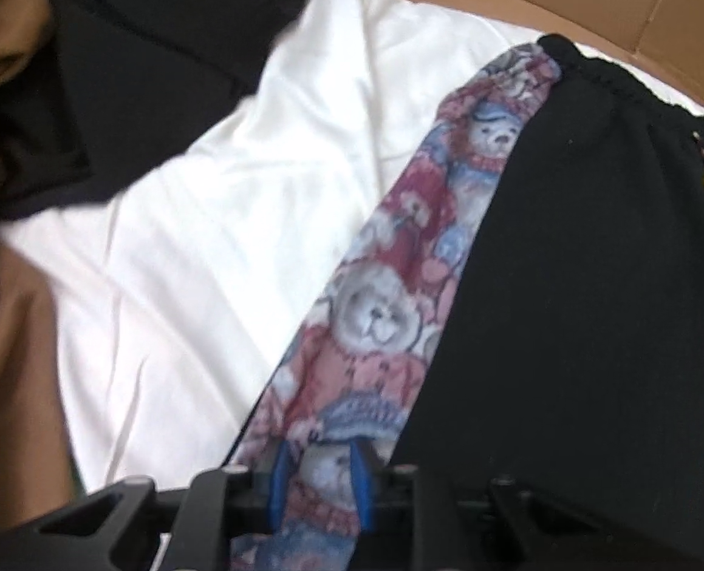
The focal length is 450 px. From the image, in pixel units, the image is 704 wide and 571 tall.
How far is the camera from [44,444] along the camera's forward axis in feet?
0.398

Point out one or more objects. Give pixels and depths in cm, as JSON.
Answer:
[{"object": "white sheet", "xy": [212, 232], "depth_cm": 17.4}]

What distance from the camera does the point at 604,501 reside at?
0.142 m

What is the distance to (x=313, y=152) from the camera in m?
0.194

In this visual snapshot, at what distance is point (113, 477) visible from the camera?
0.418 feet

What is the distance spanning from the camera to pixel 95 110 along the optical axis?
16.9 centimetres

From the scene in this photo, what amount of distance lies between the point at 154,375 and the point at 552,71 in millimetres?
283

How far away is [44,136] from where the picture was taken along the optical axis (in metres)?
0.170

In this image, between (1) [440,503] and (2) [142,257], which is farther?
(2) [142,257]

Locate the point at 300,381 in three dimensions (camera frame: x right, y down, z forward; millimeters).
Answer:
(-17, 32, 147)

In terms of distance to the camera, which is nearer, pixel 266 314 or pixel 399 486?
pixel 399 486

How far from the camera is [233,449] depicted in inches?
5.51

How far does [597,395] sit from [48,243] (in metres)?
0.239

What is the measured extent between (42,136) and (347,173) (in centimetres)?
14.7

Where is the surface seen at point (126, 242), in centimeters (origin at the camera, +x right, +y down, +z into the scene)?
(-9.0, -1.9, 16.6)

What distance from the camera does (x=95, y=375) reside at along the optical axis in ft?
0.464

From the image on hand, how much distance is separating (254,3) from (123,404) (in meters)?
0.198

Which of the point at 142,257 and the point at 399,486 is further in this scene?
the point at 142,257
